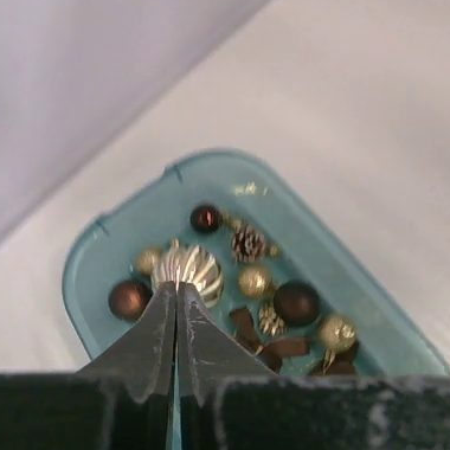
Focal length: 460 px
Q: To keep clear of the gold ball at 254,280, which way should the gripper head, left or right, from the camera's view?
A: left
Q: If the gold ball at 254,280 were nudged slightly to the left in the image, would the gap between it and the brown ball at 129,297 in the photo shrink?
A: yes
